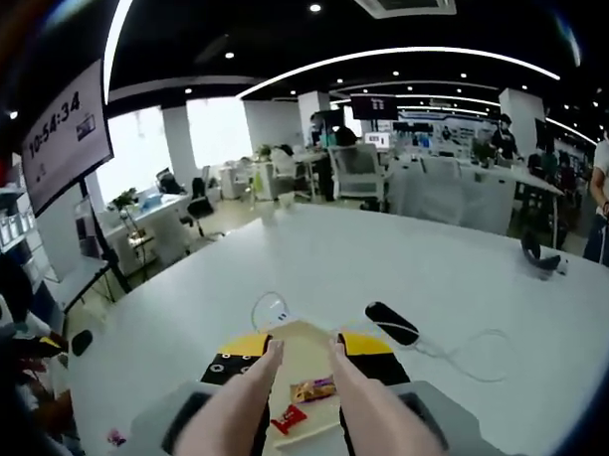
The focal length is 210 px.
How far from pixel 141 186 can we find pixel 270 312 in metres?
4.679

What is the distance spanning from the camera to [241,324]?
1.257 feet

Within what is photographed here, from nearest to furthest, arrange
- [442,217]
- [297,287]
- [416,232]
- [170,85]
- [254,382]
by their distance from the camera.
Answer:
1. [254,382]
2. [297,287]
3. [416,232]
4. [442,217]
5. [170,85]

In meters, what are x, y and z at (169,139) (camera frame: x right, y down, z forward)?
(-3.021, -2.027, 3.730)

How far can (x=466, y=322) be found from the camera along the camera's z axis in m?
0.283

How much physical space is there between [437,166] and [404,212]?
2.927ft

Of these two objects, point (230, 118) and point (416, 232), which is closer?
point (416, 232)

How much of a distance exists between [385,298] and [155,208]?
2.270m

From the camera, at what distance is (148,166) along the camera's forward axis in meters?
3.488

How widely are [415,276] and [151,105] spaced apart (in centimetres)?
531.6

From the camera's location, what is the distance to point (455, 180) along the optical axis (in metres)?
0.671

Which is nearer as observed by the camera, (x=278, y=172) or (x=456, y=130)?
(x=278, y=172)

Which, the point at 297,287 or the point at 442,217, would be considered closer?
the point at 297,287

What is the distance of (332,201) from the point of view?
11.512ft

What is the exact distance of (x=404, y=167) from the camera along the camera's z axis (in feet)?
6.991

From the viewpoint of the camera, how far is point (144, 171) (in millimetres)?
3433

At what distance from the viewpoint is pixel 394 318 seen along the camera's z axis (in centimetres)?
32.9

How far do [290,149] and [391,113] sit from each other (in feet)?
5.712

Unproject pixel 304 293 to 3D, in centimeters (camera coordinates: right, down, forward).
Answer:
(0.1, 14.5, 45.1)

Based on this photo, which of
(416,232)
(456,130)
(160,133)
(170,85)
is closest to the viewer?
(416,232)

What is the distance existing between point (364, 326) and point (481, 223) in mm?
693

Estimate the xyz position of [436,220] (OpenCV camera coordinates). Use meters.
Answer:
(0.529, -0.037, 0.729)

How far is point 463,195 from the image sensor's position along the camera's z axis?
2.161ft
